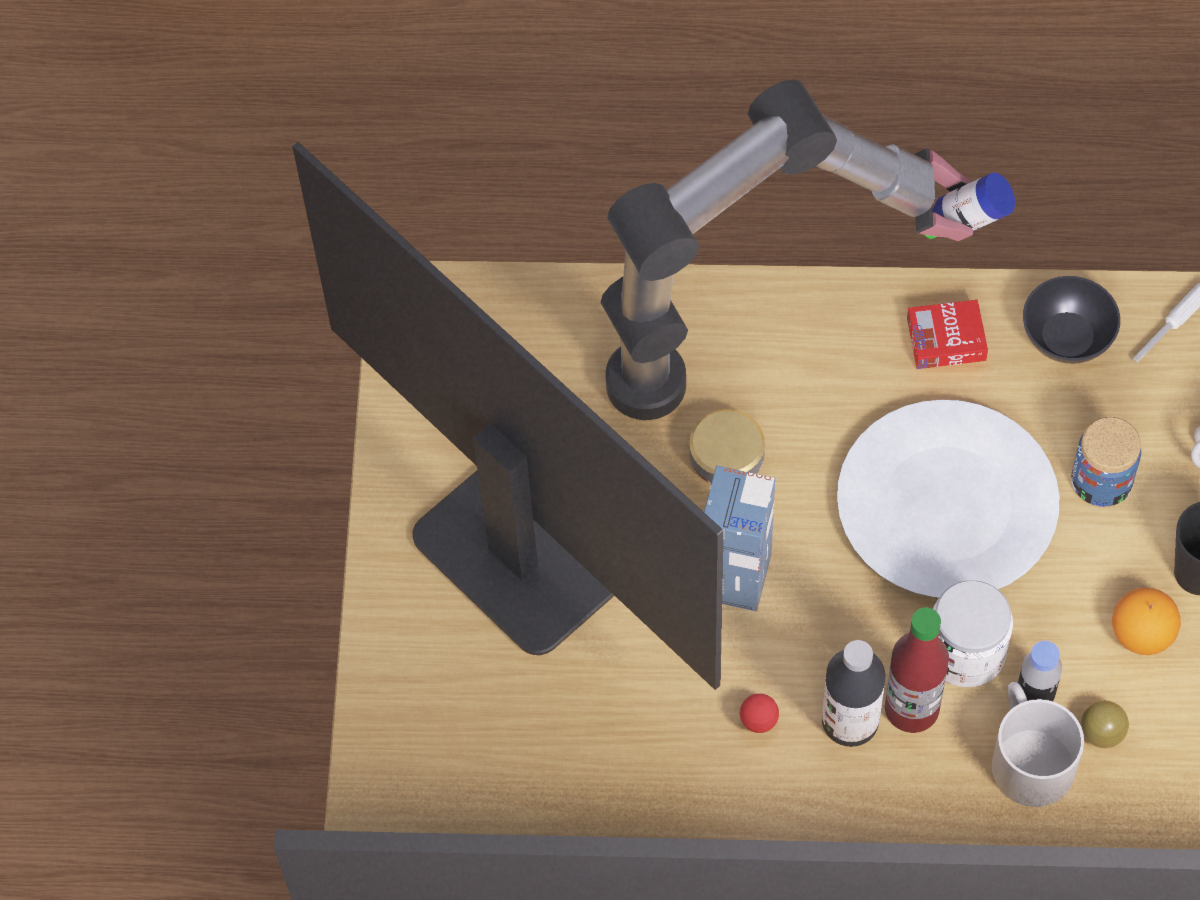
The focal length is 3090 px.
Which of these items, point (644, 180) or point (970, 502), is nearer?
point (970, 502)

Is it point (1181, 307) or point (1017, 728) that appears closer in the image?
point (1017, 728)

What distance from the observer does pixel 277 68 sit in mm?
4590

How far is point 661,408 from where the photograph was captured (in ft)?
11.538

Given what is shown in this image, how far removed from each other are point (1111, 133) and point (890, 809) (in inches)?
59.70

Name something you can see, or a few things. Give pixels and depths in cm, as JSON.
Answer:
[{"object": "bottle", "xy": [917, 674], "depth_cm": 322.4}, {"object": "box", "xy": [743, 532], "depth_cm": 325.9}]

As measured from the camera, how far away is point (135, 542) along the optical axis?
166.88 inches

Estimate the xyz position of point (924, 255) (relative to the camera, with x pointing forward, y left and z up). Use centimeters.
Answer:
(441.3, -46.3, 27.7)

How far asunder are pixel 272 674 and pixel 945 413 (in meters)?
1.096

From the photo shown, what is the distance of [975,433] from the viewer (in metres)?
3.508

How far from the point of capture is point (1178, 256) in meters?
4.401

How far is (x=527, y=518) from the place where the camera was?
10.912 ft

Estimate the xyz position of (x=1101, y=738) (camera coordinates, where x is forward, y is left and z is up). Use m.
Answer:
(3.306, -0.536, -0.308)

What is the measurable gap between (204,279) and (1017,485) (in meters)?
1.432

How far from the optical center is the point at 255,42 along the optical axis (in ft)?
15.132

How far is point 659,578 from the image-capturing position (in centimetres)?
314.0

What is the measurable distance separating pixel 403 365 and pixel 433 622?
0.299 m

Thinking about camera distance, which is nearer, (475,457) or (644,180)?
(475,457)
